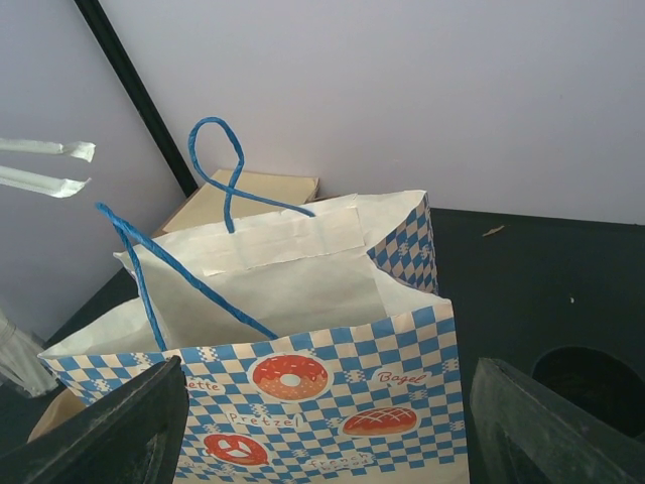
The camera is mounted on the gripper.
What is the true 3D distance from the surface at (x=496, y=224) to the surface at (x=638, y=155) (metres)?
distance from the surface at (x=496, y=224) to the surface at (x=638, y=155) is roughly 0.200 m
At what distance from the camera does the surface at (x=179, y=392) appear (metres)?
Seen from the camera, the surface at (x=179, y=392) lies at a depth of 0.090 m.
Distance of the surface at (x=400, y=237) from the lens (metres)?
In camera coordinates, the surface at (x=400, y=237) has a depth of 0.289 m.
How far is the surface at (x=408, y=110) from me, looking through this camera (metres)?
From where the picture was taken, the surface at (x=408, y=110) is about 0.618 m away.
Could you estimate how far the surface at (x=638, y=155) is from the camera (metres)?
The surface at (x=638, y=155) has a depth from the camera of 0.515 m.
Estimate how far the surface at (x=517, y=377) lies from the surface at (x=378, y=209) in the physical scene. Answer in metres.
Between the surface at (x=378, y=209) and the surface at (x=517, y=377), the distance is 0.245 m.
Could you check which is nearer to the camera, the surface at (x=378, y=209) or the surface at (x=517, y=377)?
Weighing the surface at (x=378, y=209) against the surface at (x=517, y=377) for camera distance, the nearer is the surface at (x=517, y=377).
